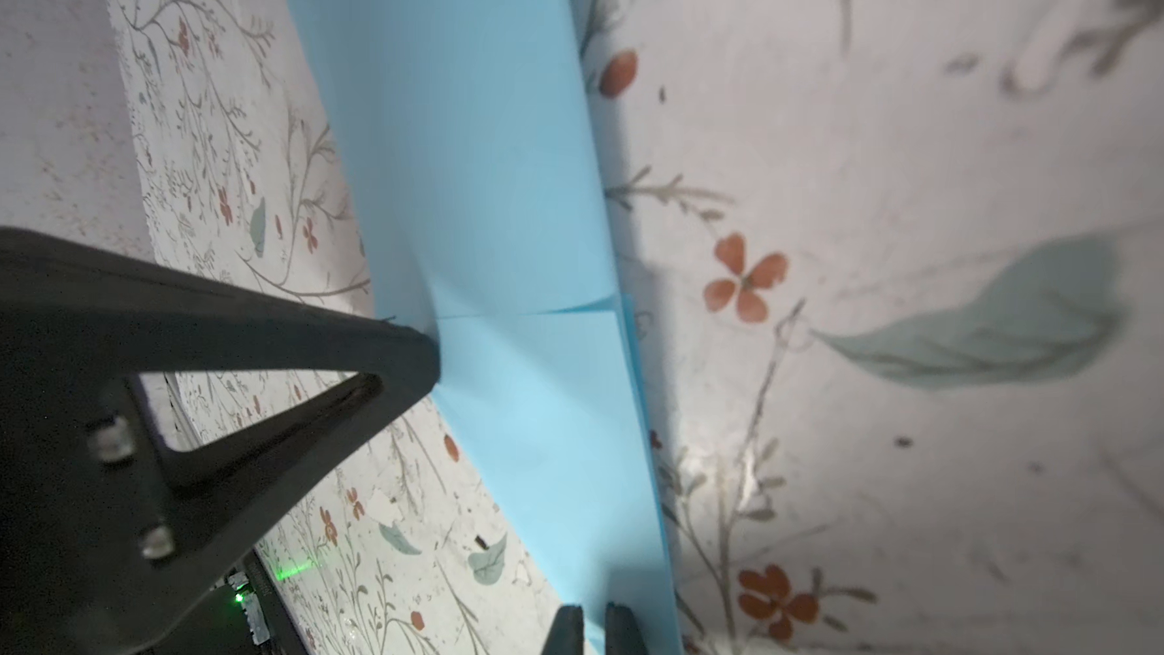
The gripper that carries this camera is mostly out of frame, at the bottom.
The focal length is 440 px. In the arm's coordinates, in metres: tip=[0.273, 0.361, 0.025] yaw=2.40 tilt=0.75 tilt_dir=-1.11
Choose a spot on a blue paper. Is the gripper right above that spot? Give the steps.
Blue paper: pixel (449, 83)
Spot straight below the gripper: (607, 617)
Gap right in the picture ≈ -0.039 m
Gap up in the picture ≈ 0.108 m
Picture right, in the arm's axes = (cos(yaw), sin(yaw)) = (cos(2.40), sin(2.40)) = (-0.737, 0.675)
Picture up, in the arm's axes = (-sin(yaw), cos(yaw)) = (-0.675, -0.737)
Move = gap right × picture right + gap up × picture up = -0.039 × (-0.737, 0.675) + 0.108 × (-0.675, -0.737) = (-0.044, -0.106) m
Goal = tip + move = (0.273, 0.361) + (-0.044, -0.106) = (0.229, 0.255) m
Distance to move = √((-0.044)² + (-0.106)²) = 0.115 m
Lined up (within 0.02 m)? 0.115 ≥ 0.02, so no
